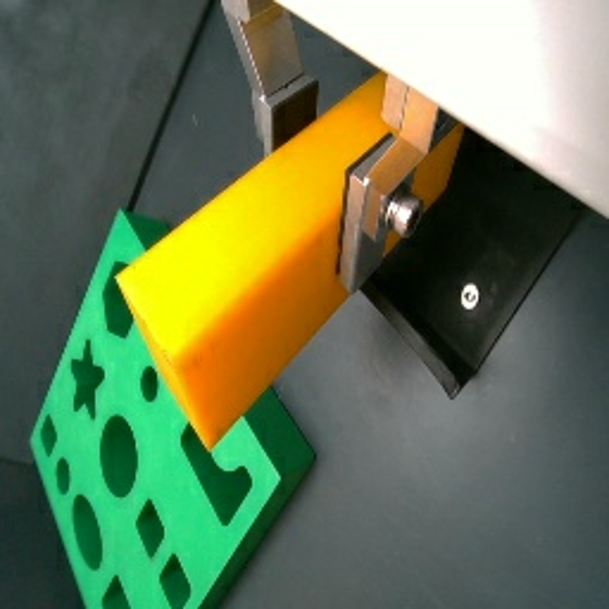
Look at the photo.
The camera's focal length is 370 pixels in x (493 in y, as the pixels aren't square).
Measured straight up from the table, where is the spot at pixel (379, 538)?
The spot at pixel (379, 538) is 0.0 cm above the table.
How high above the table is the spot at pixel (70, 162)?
Measured up from the table, the spot at pixel (70, 162) is at 5.3 cm.
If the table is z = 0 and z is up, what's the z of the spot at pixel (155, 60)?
Relative to the table, the height of the spot at pixel (155, 60) is 2.4 cm.
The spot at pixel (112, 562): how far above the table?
Measured up from the table, the spot at pixel (112, 562) is at 5.0 cm.
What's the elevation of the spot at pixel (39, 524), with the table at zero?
Measured up from the table, the spot at pixel (39, 524) is at 1.8 cm.
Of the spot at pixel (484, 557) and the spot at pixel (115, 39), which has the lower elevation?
Of the spot at pixel (484, 557) and the spot at pixel (115, 39), the spot at pixel (484, 557) is lower.
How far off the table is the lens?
The lens's height over the table is 25.1 cm.
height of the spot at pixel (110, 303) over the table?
The spot at pixel (110, 303) is 4.3 cm above the table.
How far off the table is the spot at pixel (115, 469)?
The spot at pixel (115, 469) is 3.9 cm above the table.
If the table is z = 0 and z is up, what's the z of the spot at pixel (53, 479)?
The spot at pixel (53, 479) is 4.9 cm above the table.
